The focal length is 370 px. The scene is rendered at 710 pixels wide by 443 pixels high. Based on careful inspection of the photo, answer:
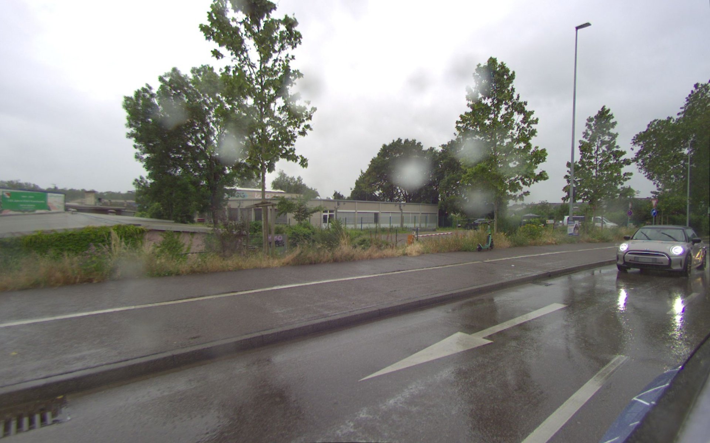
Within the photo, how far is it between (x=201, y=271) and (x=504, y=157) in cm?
1374

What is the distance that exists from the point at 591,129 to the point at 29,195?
57238mm

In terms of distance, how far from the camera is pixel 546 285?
8475mm

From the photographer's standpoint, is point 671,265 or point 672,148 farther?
point 672,148

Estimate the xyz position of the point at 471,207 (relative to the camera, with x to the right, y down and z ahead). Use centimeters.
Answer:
(1961, -155, 5940)

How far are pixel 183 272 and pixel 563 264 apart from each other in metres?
10.9

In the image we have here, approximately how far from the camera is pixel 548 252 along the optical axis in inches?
577

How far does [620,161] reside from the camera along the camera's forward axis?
82.2 feet

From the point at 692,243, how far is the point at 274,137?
12324 mm

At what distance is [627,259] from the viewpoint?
11.1m

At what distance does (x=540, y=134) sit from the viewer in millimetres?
17183

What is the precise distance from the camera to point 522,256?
1298 centimetres

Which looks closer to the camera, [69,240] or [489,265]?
[489,265]

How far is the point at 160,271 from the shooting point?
762cm

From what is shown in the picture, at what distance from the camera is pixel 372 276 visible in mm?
8179

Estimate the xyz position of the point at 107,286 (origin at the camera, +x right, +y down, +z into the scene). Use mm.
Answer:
(-4292, 1185, 6501)

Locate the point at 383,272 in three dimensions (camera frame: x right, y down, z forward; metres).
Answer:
(0.79, 1.26, 8.66)

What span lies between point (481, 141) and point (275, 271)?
13.5m

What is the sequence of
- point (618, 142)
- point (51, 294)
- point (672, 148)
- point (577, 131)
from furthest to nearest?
1. point (672, 148)
2. point (618, 142)
3. point (577, 131)
4. point (51, 294)

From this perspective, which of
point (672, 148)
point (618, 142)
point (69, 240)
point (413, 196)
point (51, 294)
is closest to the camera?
point (51, 294)

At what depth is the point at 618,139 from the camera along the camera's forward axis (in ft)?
78.9

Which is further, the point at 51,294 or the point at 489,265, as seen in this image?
the point at 489,265

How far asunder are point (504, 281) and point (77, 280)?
8598 millimetres
